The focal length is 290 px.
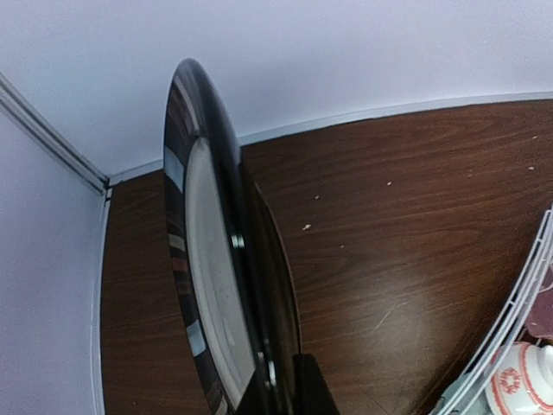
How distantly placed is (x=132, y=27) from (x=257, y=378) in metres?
0.419

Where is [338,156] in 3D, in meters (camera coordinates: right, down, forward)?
(0.086, -0.095, 0.450)

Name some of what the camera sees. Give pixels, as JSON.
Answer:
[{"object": "dark plate", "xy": [203, 285]}]

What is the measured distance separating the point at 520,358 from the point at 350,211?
29.1 centimetres

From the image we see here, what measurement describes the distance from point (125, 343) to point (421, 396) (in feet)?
1.377

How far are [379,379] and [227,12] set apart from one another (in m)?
0.499

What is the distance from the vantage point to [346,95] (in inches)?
18.14

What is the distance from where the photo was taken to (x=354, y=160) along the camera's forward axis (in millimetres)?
442

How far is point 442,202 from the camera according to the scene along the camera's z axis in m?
0.384

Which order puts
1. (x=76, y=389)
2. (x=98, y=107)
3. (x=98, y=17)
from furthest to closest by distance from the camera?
(x=98, y=107) > (x=76, y=389) > (x=98, y=17)

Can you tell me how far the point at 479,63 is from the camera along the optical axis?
40.3cm

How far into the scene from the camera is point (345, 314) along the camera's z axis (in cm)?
34.5

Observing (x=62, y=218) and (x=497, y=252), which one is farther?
(x=62, y=218)

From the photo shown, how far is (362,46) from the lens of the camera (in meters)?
0.378

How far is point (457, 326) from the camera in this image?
307 mm

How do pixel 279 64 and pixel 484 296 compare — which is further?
pixel 279 64

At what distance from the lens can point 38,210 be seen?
1.202ft

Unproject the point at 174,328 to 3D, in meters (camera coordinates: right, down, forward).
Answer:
(-0.156, 0.159, 0.373)
